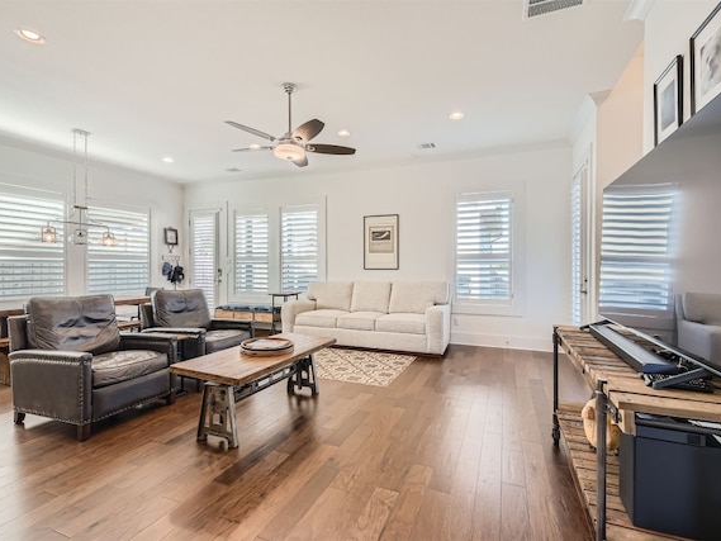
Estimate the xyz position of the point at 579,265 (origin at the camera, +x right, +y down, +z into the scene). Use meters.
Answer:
(2.47, -0.06, 4.03)

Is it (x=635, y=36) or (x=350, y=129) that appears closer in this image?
(x=635, y=36)

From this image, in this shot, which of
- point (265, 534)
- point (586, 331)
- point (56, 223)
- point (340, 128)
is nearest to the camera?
point (265, 534)

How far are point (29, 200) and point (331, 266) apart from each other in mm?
4337

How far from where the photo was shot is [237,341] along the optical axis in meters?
3.91

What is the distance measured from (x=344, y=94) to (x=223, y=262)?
183 inches

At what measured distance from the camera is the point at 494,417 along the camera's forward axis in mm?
2737

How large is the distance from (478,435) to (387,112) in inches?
125

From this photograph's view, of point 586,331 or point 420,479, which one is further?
point 586,331

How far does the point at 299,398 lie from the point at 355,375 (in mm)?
788

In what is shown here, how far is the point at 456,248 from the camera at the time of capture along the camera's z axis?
5299 millimetres

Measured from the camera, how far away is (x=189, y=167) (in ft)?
19.8

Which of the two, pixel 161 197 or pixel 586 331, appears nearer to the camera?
pixel 586 331

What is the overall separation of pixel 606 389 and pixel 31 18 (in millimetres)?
3857

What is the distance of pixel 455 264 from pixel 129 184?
18.6 feet

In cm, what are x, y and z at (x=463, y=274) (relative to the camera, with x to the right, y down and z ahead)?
(151, 5, 526)

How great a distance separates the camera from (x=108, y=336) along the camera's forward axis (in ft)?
10.0

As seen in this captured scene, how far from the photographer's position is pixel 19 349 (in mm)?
2652

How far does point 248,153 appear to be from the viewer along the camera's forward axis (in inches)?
209

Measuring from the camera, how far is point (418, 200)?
5.54 meters

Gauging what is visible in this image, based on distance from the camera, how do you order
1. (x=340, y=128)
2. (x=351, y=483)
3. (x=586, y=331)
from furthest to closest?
1. (x=340, y=128)
2. (x=586, y=331)
3. (x=351, y=483)

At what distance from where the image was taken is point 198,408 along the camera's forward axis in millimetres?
2957

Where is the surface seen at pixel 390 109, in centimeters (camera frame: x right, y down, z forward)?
(32, -169, 376)
